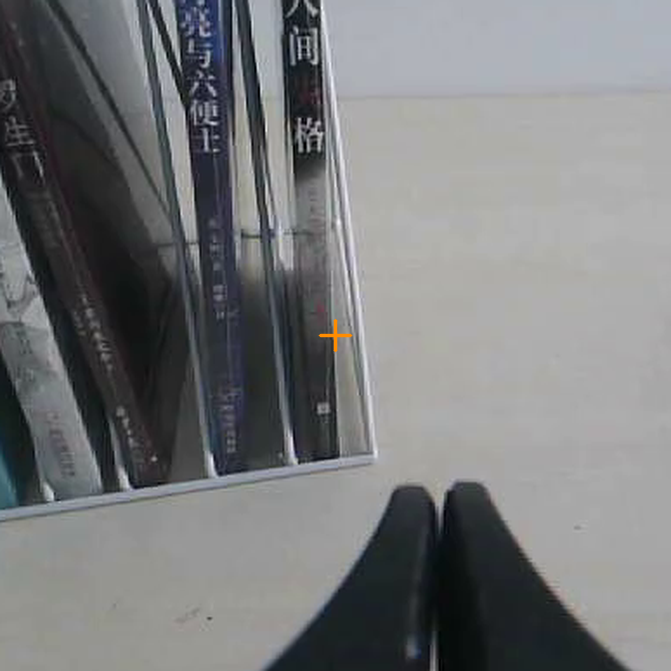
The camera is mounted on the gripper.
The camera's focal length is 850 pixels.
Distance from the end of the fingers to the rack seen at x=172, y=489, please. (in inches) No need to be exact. 10 in
